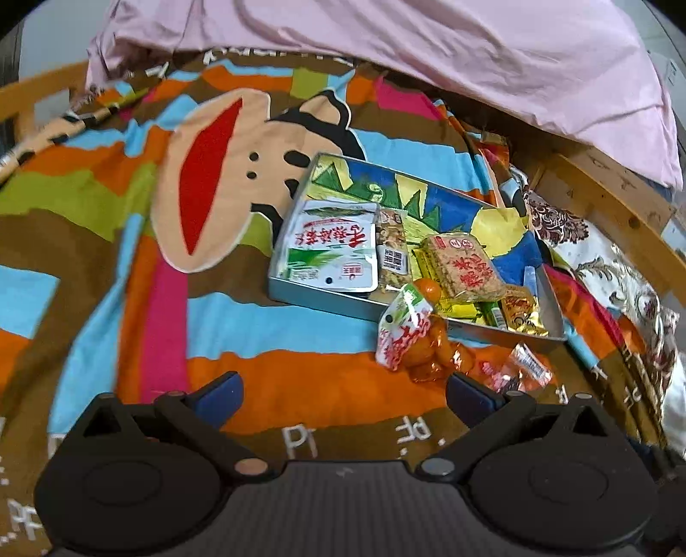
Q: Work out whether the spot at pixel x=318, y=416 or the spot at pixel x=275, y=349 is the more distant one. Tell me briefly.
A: The spot at pixel x=275, y=349 is the more distant one.
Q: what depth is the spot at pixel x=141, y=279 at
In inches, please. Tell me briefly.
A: About 9.0 inches from the camera.
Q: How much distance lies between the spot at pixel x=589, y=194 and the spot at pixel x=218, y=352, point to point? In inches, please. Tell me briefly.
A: Just about 29.1 inches.
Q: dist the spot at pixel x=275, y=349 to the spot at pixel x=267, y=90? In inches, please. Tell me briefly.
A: Around 16.5 inches.
